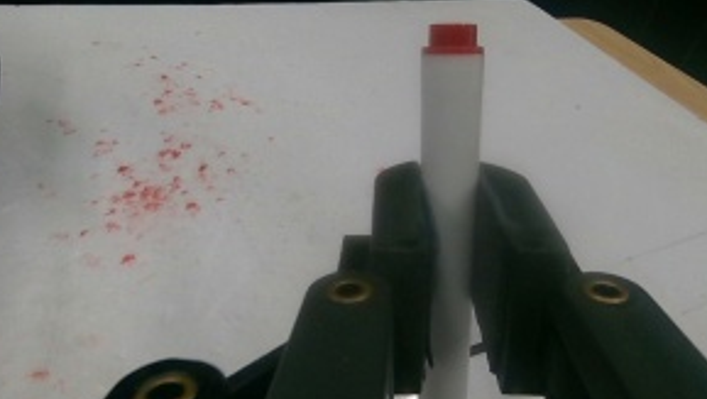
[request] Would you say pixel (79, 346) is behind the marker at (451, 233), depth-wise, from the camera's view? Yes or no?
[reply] yes
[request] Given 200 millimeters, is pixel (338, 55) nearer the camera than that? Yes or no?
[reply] no
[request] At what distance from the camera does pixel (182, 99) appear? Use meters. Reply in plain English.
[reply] Pixel (182, 99) sits 0.268 meters from the camera.
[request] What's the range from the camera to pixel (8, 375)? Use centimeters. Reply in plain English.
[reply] The range from the camera to pixel (8, 375) is 15.5 centimeters.
